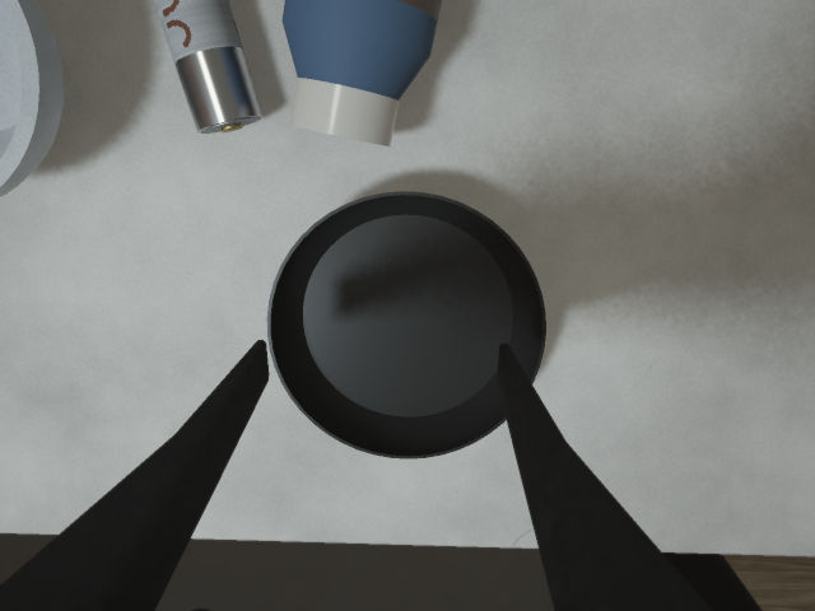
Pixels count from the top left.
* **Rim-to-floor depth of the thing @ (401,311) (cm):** 1.5
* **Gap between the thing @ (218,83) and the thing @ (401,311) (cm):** 3.7
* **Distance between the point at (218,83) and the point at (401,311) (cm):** 9.1
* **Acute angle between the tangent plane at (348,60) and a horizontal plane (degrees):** 26
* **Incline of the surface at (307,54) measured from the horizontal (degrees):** 44
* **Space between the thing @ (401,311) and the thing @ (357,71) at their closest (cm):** 1.3
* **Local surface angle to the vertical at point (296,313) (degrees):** 36
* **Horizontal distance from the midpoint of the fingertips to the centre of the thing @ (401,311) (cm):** 0.6
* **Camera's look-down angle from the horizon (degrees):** 75
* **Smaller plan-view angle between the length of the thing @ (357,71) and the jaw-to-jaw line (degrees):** 79
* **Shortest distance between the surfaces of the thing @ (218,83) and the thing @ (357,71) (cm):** 1.3
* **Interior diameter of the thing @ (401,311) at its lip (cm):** 8.8
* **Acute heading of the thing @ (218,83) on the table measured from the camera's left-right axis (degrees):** 75
